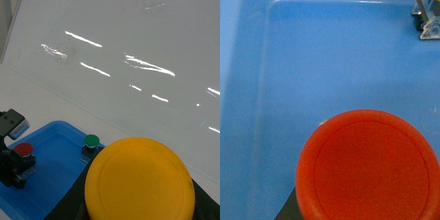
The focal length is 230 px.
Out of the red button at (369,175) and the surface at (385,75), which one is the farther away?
The surface at (385,75).
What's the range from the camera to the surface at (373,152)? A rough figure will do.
Roughly 7 centimetres.
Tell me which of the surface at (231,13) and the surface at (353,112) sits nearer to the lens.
The surface at (353,112).
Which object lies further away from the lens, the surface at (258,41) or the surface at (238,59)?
The surface at (258,41).
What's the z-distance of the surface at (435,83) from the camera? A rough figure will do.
Roughly 16 centimetres.
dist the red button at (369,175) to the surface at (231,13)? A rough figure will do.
Roughly 12 centimetres.
